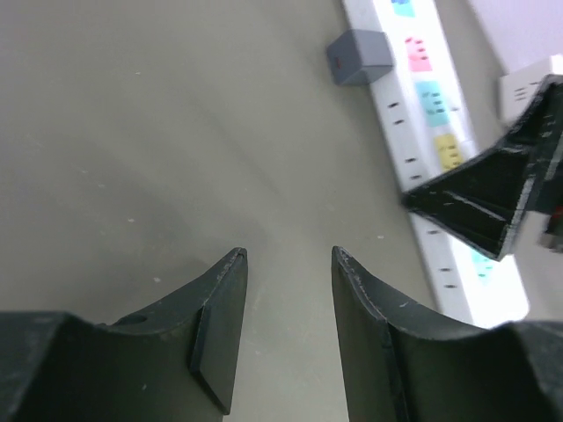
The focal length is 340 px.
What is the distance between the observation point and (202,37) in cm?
18.4

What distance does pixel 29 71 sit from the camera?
0.14m

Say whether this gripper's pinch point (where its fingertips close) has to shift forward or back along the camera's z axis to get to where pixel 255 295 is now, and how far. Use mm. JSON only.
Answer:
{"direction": "forward", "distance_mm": 27}

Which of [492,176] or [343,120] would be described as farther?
[343,120]

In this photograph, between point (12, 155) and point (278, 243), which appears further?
point (278, 243)

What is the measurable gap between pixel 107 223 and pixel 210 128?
6.9cm

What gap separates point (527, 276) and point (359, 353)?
0.37 meters

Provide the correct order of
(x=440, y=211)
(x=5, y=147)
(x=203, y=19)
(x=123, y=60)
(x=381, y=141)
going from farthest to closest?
1. (x=381, y=141)
2. (x=440, y=211)
3. (x=203, y=19)
4. (x=123, y=60)
5. (x=5, y=147)

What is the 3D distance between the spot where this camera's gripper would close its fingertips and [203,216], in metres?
0.05

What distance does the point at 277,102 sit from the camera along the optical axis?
8.13 inches

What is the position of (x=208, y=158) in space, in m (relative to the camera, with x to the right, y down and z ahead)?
(-0.039, -0.027, 0.174)

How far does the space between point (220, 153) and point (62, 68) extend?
2.98 inches

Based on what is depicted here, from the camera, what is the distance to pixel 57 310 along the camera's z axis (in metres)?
0.13

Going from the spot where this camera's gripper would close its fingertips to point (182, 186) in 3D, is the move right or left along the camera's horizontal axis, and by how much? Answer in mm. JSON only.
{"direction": "left", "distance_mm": 50}

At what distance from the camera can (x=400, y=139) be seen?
25.1cm

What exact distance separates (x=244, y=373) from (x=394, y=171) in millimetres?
179

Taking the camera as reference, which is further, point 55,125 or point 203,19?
point 203,19

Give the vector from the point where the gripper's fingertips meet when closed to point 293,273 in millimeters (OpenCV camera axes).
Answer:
(3, 16, 43)

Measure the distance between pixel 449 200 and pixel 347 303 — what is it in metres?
0.15

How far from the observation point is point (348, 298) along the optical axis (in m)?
0.11

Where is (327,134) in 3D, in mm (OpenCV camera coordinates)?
(28, -51, 227)

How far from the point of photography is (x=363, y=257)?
0.23m

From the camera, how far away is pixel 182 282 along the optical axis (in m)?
0.16

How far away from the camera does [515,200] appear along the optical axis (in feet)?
0.63

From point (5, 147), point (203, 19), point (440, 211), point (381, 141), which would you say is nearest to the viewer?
point (5, 147)

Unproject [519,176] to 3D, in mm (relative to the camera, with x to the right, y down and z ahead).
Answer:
(130, -20, 189)

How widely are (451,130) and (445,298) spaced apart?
12.8 centimetres
